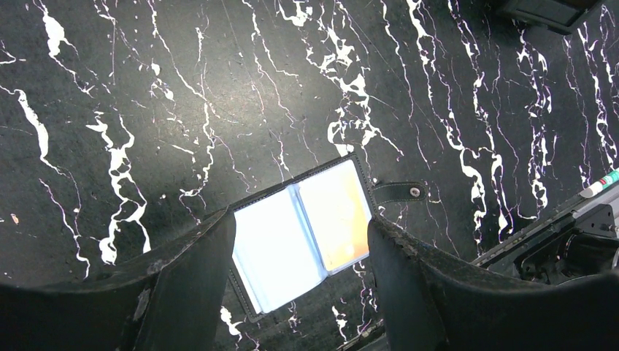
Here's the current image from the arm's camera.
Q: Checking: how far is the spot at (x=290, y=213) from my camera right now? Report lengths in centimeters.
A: Approx. 28.2 centimeters
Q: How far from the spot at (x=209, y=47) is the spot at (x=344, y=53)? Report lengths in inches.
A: Approx. 4.9 inches
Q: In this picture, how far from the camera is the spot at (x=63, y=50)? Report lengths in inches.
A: Approx. 8.9 inches
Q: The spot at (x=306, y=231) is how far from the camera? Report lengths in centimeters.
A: Approx. 28.8 centimeters
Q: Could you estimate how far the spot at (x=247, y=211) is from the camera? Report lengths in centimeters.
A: Approx. 27.1 centimeters
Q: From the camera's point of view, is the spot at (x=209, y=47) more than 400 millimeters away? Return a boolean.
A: False
